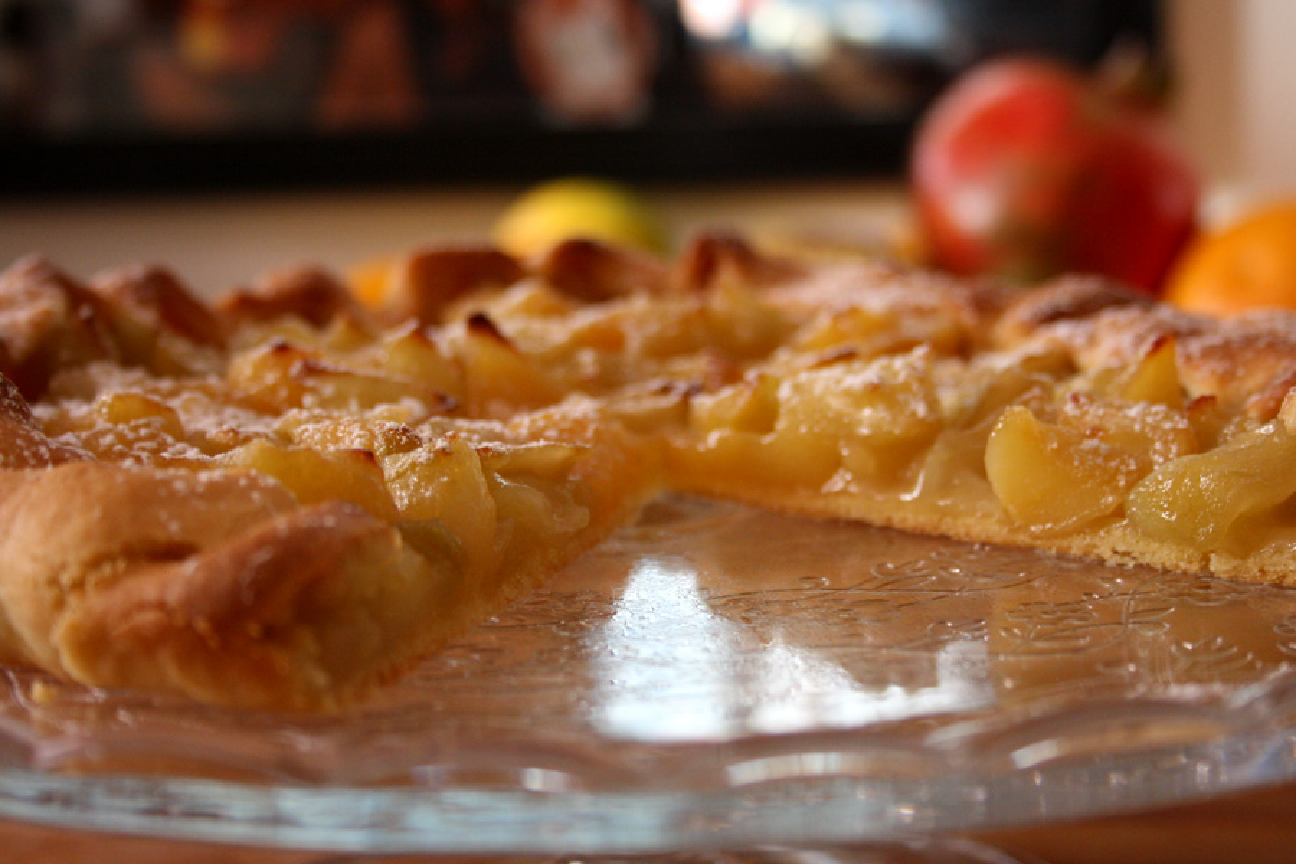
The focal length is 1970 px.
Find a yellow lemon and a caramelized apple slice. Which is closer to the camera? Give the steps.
Yellow lemon: at (579, 218), depth ≈ 78.6 cm
Caramelized apple slice: at (1054, 473), depth ≈ 40.1 cm
Comparison: 40.1 < 78.6
Closer to the camera: caramelized apple slice
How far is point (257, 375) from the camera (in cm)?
43.8
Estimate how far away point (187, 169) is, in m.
1.02
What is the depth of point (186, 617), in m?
0.33
